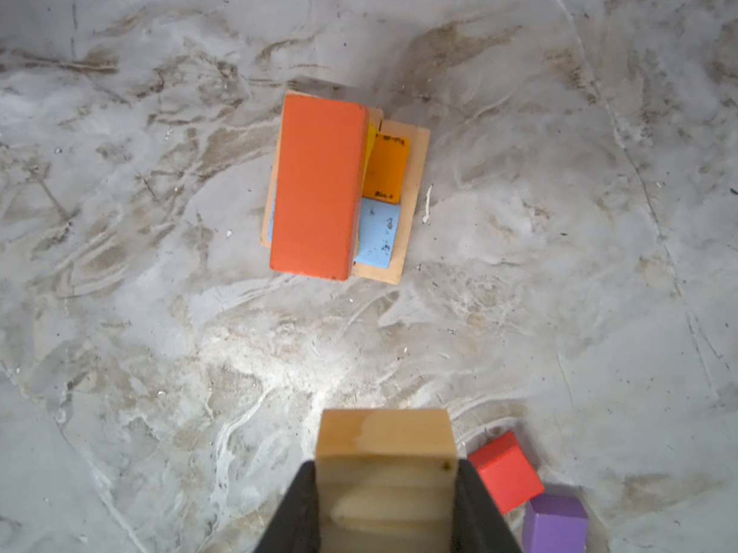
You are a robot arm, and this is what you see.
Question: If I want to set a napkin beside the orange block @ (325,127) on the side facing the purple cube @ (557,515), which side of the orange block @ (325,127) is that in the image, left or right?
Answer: Right.

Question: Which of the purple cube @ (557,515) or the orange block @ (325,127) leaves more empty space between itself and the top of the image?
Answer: The purple cube.

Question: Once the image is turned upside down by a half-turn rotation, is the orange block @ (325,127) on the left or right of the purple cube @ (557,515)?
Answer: Right.

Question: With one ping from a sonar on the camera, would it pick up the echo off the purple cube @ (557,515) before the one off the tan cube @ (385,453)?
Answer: No.

